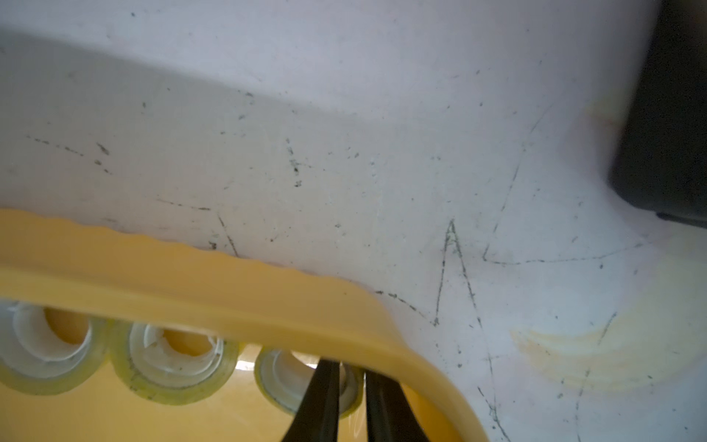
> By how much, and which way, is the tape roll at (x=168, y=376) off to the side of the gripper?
left 0.074 m
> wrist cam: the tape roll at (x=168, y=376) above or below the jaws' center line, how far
down 0.011 m
